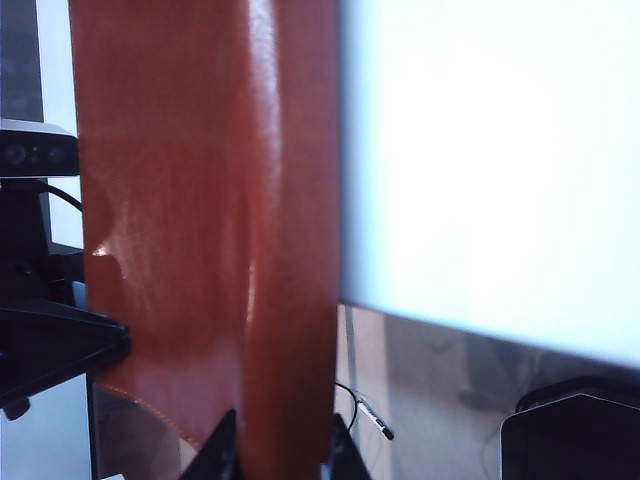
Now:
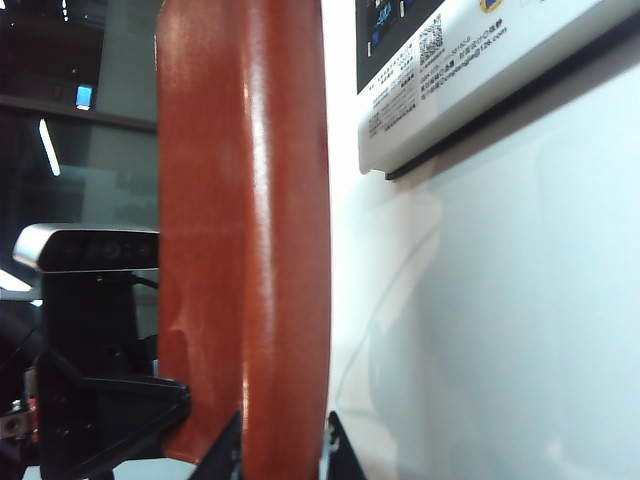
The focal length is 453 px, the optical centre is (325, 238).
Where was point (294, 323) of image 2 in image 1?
moved
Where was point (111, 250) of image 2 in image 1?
moved
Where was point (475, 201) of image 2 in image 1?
out of view
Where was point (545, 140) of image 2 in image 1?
out of view
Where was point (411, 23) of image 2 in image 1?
out of view
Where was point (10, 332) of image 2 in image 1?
out of view
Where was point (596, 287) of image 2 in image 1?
out of view
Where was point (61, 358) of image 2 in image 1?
out of view
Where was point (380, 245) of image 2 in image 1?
out of view
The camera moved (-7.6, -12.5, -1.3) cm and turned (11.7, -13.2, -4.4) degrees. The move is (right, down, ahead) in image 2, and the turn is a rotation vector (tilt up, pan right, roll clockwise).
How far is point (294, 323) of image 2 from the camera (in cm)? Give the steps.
Same point in image 1: it moved, so can't triangulate
Depth by eye ≈ 8.7 cm
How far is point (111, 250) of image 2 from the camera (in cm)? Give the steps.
Same point in image 1: it moved, so can't triangulate
Depth by eye ≈ 21.5 cm
